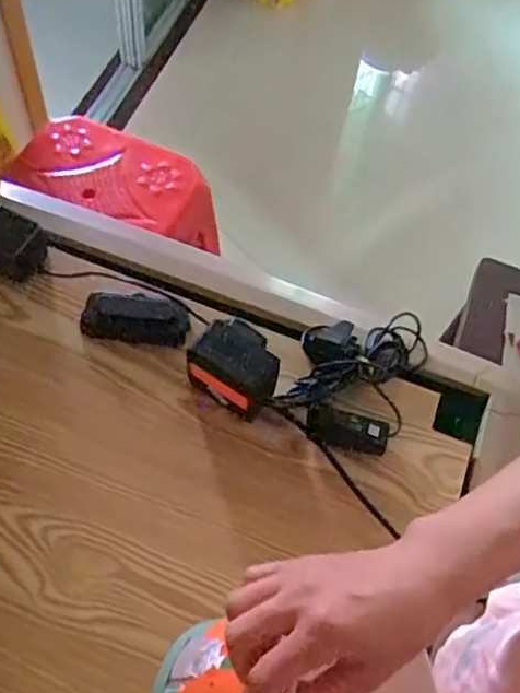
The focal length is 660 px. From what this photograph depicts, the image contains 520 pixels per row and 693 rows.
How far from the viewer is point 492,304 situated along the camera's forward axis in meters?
1.232

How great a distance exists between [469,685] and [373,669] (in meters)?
0.136

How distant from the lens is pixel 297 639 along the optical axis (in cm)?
32.6

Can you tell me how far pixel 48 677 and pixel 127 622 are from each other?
2.85 inches

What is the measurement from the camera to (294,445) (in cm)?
63.2

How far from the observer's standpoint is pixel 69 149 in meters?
1.086

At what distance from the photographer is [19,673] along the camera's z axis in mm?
516

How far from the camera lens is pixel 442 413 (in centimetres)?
67.6

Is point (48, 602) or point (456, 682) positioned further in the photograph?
point (48, 602)

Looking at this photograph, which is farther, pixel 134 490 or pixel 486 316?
pixel 486 316

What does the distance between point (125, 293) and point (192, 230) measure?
1.453 ft

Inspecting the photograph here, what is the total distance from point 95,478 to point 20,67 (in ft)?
3.708

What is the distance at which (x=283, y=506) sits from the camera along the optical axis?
612 mm

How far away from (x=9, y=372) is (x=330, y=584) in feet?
1.404

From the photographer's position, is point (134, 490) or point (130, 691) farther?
point (134, 490)

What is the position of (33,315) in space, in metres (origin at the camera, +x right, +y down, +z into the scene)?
(-0.237, -0.032, 0.687)

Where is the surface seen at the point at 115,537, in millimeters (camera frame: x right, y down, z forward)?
(-129, 169, 579)

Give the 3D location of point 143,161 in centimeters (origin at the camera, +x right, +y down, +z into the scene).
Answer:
(-18.3, -29.0, 104.4)

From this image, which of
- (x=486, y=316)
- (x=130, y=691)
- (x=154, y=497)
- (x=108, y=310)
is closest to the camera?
(x=130, y=691)

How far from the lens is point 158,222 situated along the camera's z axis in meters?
1.064

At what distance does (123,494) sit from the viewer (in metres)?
0.601

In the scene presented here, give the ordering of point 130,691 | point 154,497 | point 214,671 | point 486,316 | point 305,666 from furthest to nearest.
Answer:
1. point 486,316
2. point 154,497
3. point 130,691
4. point 214,671
5. point 305,666

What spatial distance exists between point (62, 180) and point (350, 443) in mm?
659
